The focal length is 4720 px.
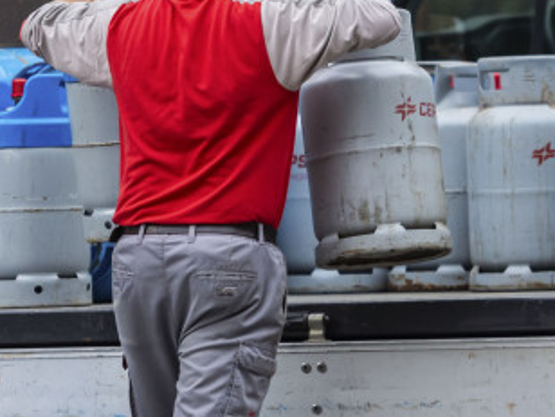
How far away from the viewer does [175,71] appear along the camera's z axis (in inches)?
466

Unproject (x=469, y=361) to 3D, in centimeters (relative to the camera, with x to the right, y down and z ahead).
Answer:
(50, 40, 1233)

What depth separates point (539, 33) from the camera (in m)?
17.1

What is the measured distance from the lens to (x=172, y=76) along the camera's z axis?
11855 millimetres

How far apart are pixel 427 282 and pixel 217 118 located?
5.73 ft

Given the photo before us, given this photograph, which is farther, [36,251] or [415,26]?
[415,26]

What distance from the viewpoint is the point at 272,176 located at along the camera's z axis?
11986mm

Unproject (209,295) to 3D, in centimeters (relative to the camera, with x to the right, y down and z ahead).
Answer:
(-17, 21, 1173)

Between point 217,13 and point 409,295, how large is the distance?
5.17 ft

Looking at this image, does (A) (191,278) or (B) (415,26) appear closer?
(A) (191,278)

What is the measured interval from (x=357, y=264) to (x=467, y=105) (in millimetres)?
1942

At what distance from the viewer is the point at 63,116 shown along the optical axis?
13182 mm

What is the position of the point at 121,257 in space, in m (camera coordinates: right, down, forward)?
(-0.40, 0.12, 11.99)

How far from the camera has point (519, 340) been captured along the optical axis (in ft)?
40.3

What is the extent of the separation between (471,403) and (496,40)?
5.00 metres

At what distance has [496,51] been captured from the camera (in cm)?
1719

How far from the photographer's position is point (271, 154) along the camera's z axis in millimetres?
11978

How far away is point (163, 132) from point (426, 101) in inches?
28.7

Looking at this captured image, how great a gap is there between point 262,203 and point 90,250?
4.97ft

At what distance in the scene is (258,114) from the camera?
11870 mm

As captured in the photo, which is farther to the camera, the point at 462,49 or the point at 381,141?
the point at 462,49
